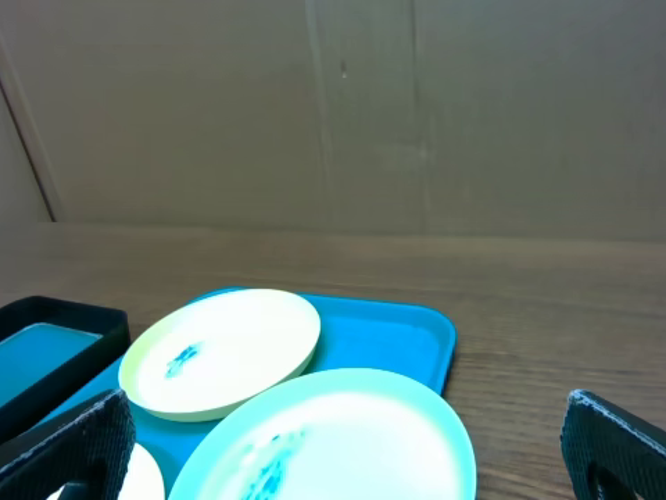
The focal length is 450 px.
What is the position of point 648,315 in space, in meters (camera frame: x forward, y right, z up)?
(0.397, 0.287, -0.060)

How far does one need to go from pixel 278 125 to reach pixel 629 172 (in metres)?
0.459

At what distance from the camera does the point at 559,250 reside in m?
0.534

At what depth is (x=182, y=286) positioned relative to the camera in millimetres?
598

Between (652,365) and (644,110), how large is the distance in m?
0.285

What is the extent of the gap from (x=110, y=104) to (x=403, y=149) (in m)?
0.529

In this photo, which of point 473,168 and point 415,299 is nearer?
point 415,299

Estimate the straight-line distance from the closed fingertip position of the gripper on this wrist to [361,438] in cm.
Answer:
23.8

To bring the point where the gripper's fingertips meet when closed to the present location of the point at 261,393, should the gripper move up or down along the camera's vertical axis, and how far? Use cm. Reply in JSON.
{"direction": "down", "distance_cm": 7.3}

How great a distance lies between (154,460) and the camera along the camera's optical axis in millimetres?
329

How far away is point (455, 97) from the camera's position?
54.6cm

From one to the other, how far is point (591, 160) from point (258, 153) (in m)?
0.458

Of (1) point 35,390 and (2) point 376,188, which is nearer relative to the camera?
(1) point 35,390

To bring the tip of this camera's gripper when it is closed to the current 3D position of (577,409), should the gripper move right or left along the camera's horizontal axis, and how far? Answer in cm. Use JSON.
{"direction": "right", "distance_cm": 4.6}

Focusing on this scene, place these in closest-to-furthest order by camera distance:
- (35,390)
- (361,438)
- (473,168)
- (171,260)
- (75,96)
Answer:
(361,438) < (35,390) < (473,168) < (171,260) < (75,96)

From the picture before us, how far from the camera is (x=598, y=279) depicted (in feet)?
1.522

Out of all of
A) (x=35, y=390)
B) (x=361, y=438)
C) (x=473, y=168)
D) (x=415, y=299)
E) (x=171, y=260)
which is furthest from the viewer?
(x=171, y=260)

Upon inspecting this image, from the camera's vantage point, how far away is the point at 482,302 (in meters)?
0.459

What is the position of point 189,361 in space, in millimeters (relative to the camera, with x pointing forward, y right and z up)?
(432, -136, -106)

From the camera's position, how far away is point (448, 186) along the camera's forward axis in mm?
594

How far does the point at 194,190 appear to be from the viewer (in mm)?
787

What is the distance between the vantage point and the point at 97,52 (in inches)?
29.56

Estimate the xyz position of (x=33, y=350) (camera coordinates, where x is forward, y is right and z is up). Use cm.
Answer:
(48.2, -31.6, -10.6)

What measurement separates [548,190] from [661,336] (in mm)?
227

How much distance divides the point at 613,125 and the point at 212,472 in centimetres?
52.0

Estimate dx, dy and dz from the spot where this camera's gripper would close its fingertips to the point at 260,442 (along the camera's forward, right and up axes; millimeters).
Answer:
(227, -54, -103)

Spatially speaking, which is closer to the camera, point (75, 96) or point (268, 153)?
point (268, 153)
